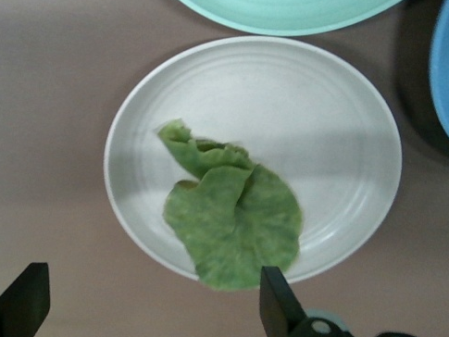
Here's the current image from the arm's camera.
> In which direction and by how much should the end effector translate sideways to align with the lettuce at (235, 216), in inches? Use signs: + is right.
2.1
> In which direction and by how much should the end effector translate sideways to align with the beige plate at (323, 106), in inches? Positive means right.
4.1
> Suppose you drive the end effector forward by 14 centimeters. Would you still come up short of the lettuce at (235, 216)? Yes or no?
no
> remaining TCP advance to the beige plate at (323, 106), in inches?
3.0
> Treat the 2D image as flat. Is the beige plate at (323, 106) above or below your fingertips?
above
